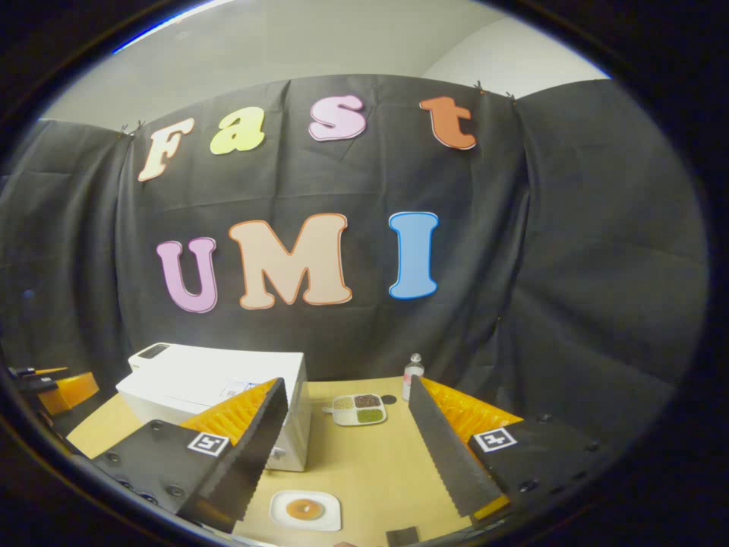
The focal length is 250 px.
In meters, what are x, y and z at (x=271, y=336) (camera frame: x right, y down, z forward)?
(-0.307, 0.236, 0.735)

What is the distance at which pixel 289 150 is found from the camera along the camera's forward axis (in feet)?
2.083

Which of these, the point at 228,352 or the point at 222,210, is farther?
the point at 222,210

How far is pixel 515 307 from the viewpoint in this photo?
2.403ft

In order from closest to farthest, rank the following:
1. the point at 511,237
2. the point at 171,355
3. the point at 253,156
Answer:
the point at 171,355 → the point at 253,156 → the point at 511,237

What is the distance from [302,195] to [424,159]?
39.5 cm

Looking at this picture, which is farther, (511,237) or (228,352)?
(511,237)

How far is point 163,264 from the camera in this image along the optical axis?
641mm

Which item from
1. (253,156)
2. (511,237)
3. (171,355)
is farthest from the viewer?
(511,237)

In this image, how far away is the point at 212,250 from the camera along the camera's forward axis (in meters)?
0.659

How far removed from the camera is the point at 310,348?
2.474 ft

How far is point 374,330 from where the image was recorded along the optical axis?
759 millimetres

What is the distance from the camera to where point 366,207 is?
26.56 inches

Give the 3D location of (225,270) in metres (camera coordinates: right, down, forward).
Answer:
(-0.439, -0.015, 0.677)

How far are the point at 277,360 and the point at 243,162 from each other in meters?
0.681

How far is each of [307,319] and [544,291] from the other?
2.549 feet

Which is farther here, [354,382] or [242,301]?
[354,382]

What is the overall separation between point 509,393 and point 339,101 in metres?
1.353

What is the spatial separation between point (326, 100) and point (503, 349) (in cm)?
119.0

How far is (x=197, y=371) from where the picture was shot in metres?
0.419

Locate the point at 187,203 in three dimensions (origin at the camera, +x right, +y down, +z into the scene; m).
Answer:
(-0.589, -0.278, 0.622)

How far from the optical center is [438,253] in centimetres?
72.1

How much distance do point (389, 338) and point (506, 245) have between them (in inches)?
21.44
